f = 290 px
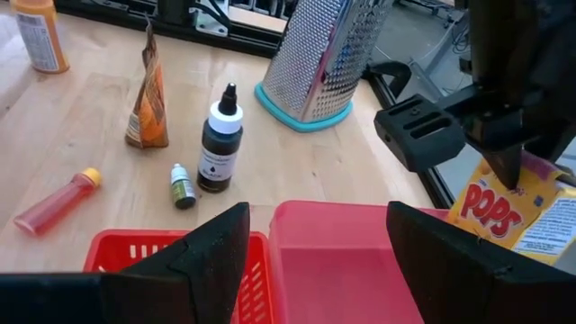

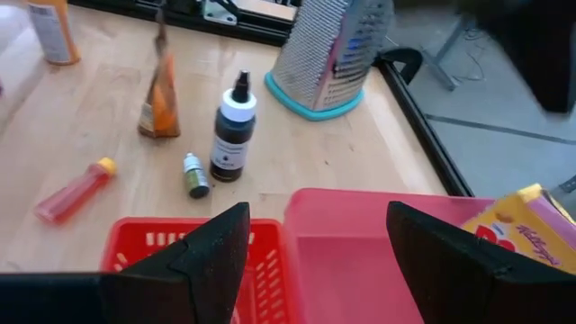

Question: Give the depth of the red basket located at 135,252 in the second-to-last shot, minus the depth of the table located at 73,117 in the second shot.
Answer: -9.7 cm

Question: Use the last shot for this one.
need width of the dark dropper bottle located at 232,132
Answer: around 3.4 cm

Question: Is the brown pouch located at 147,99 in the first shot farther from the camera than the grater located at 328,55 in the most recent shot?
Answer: nope

